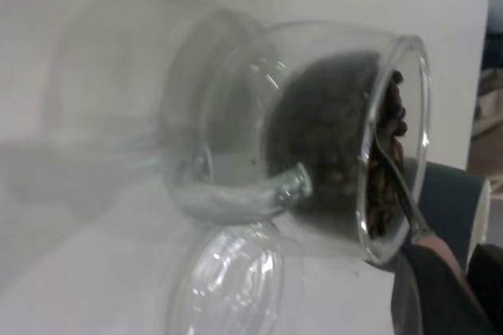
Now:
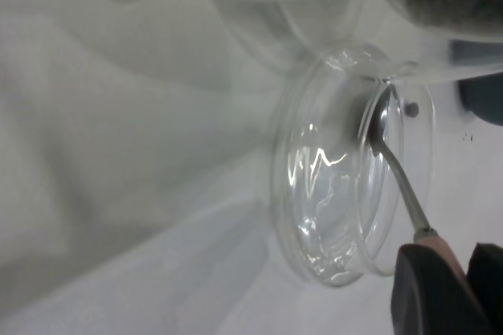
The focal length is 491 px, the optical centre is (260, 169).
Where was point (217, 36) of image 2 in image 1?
[158, 207]
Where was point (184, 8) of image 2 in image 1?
[139, 191]
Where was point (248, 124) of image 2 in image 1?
[170, 266]
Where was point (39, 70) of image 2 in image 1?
[38, 236]
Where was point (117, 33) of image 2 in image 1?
[92, 210]
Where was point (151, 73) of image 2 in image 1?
[108, 234]
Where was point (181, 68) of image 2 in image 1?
[129, 230]
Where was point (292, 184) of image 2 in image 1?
[196, 310]
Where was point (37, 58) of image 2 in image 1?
[39, 229]
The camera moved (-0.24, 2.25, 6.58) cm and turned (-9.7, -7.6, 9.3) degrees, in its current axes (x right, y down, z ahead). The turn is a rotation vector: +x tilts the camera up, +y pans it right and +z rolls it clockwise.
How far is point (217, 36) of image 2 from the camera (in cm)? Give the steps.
Same point in image 1: (158, 207)
Lens distortion: small
Without the rotation = (158, 207) rotated by (9.7, 7.6, -9.3) degrees = (225, 134)
Disparity in y = 134 - 36 = 98 px
Pixels from centre = 134 - 169 = -35 px
Depth = (focal length · move down - pixels from centre · move ahead) / disparity = (491 · 2.25 - (-35) · 6.58) / 98 = (1104.75 - (-230.3)) / 98 = 1335.05 / 98 = 13.6 cm
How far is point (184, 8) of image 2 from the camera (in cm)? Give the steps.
Same point in image 1: (139, 191)
Lens distortion: small
Without the rotation = (139, 191) rotated by (9.7, 7.6, -9.3) degrees = (204, 122)
Disparity in y = 122 - 8 = 114 px
Pixels from centre = 122 - 169 = -47 px
Depth = (focal length · move down - pixels from centre · move ahead) / disparity = (491 · 2.25 - (-47) · 6.58) / 114 = (1104.75 - (-309.26)) / 114 = 1414.01 / 114 = 12.4 cm
